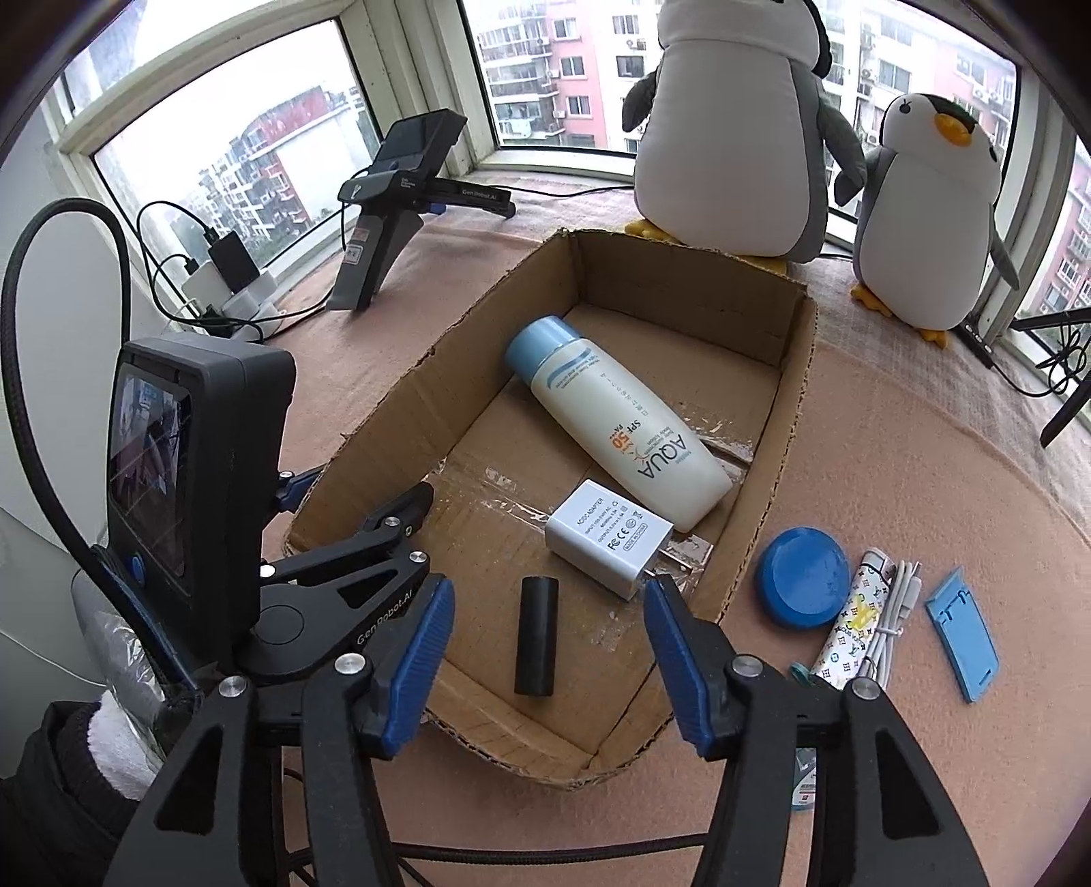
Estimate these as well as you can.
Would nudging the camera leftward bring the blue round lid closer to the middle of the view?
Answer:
no
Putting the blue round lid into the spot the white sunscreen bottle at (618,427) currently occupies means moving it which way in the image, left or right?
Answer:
left
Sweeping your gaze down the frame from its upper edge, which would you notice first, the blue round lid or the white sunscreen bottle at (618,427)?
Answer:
the white sunscreen bottle
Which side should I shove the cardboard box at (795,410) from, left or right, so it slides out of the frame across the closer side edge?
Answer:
left
